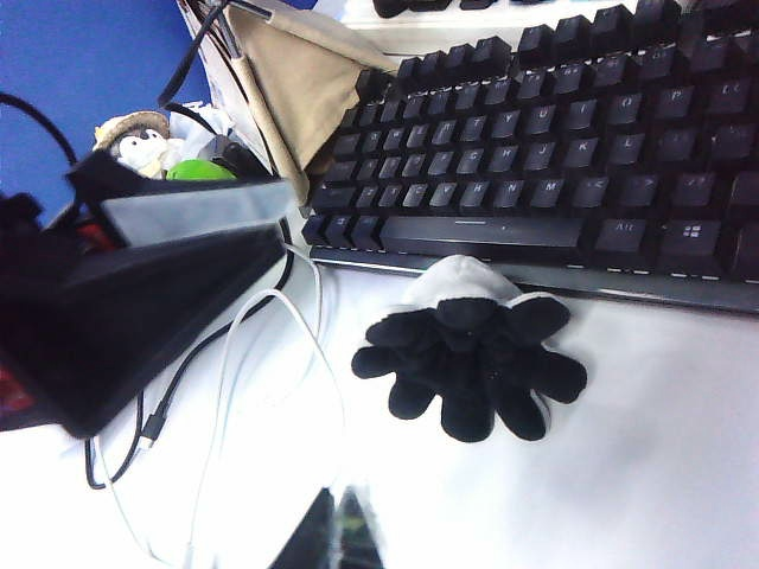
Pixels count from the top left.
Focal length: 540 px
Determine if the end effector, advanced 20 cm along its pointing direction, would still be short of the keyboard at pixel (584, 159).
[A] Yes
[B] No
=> B
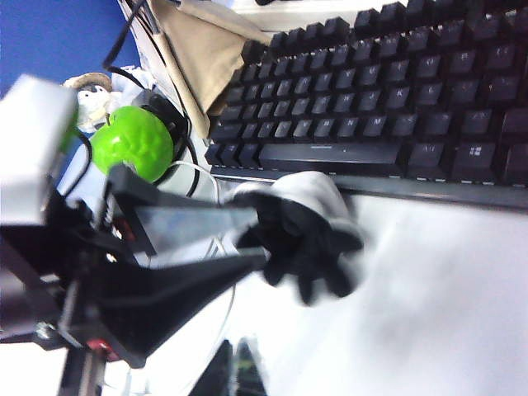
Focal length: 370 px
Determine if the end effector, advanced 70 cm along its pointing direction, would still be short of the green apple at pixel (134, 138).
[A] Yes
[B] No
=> B
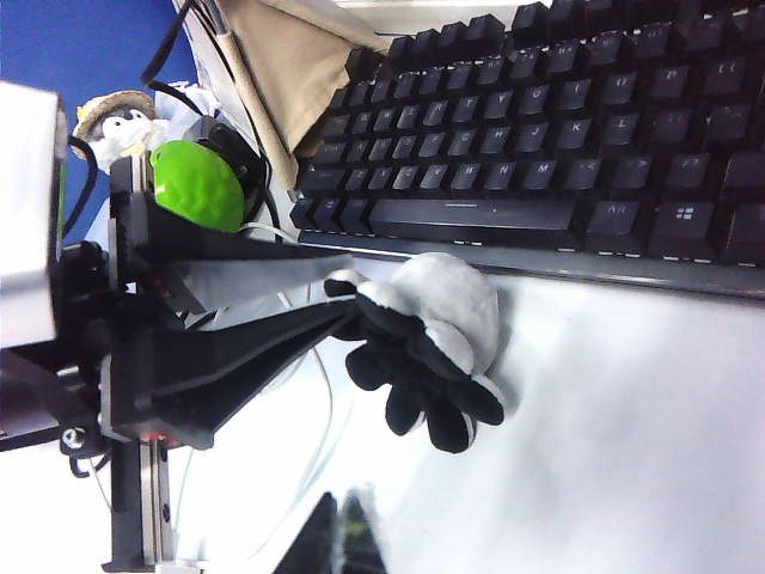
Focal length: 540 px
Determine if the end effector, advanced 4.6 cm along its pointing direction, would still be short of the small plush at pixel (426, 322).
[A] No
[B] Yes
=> B
